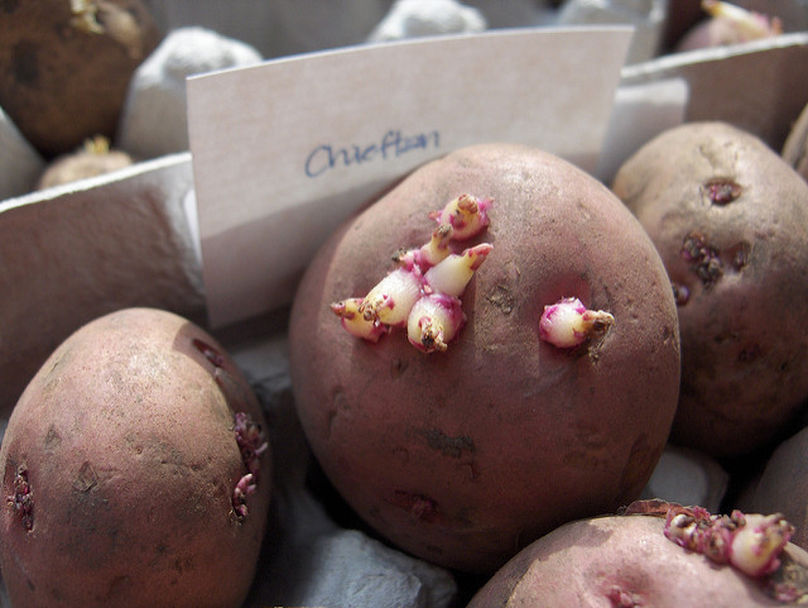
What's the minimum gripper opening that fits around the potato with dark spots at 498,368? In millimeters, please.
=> Roughly 56mm.
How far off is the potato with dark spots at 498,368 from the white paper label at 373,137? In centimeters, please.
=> Roughly 5.3cm.
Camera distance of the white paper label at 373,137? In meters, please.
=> Roughly 0.170m.
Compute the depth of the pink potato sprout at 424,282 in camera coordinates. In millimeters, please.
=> Roughly 137mm.
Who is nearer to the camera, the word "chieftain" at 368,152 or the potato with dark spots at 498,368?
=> The potato with dark spots.
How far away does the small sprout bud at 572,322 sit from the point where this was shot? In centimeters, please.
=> Roughly 13.3cm.
